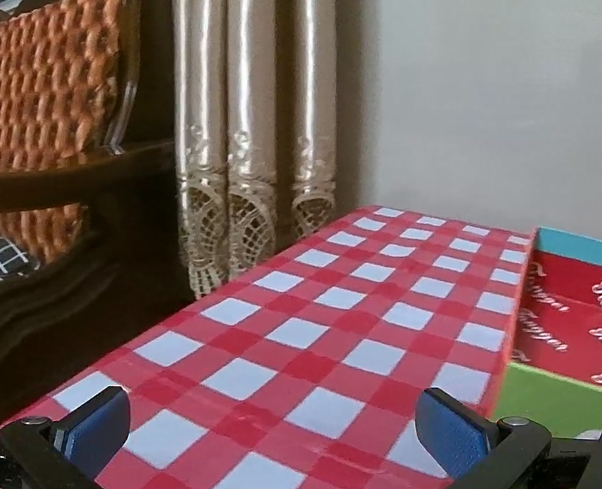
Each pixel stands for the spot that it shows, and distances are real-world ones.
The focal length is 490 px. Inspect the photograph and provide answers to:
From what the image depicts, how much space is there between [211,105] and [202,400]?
436mm

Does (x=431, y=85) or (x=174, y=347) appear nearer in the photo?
(x=174, y=347)

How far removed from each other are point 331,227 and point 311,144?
0.469ft

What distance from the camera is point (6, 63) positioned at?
32.86 inches

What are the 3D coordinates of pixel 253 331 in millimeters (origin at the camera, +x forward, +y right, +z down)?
(326, -32, 58)

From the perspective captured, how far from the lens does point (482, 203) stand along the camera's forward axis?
2.062 ft

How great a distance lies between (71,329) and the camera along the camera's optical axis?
619mm

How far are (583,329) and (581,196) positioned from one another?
29.3 cm

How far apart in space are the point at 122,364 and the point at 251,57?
1.369 ft

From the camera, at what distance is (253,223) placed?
620mm

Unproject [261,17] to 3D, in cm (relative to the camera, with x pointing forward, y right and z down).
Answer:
(55.6, -4.5, -27.7)

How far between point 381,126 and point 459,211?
159 millimetres

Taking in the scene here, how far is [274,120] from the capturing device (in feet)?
1.989

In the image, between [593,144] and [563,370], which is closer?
[563,370]

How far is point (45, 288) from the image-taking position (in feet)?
2.025

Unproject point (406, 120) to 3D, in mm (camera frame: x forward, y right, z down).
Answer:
(652, 145, -171)

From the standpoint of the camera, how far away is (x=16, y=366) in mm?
538

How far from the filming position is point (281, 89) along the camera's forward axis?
0.624m

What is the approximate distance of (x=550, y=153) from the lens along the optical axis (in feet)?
1.853

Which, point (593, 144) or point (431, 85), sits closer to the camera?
point (593, 144)

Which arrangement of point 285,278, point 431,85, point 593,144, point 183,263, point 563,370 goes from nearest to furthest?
point 563,370 < point 285,278 < point 593,144 < point 431,85 < point 183,263

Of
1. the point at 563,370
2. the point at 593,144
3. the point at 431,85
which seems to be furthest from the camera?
the point at 431,85

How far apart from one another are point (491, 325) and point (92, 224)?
56.9 centimetres
